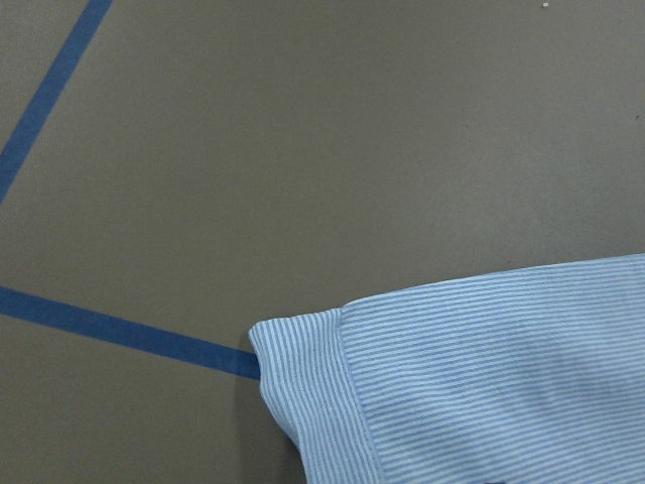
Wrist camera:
Find the depth of the surface at (496, 259).
=> 240 millimetres
What is the direct line distance between the surface at (238, 329) and the surface at (336, 385)?
=> 47 millimetres
Can you tell how far the surface at (464, 324) is from the camera?
=> 219 millimetres
i need the depth for the surface at (97, 67)
=> 225 millimetres
What's the camera's distance to the surface at (238, 329)?
=> 198 millimetres
In this picture, how far from the camera is the surface at (96, 28)?
=> 232 millimetres
Tell me the distance from the viewpoint to the surface at (500, 361).
=> 217 millimetres
